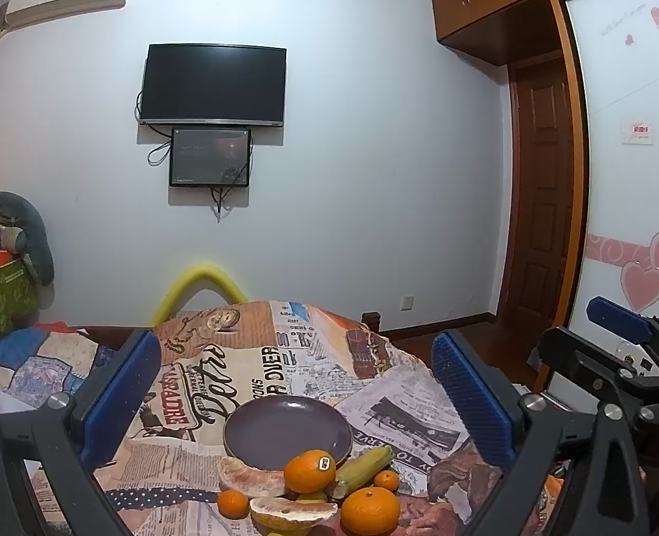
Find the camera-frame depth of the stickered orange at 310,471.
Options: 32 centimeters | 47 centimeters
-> 32 centimeters
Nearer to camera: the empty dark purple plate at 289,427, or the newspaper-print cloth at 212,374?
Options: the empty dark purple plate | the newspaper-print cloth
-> the empty dark purple plate
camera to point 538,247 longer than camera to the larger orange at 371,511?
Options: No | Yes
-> Yes
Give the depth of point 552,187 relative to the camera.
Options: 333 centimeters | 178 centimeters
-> 178 centimeters
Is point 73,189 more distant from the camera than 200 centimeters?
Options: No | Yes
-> No
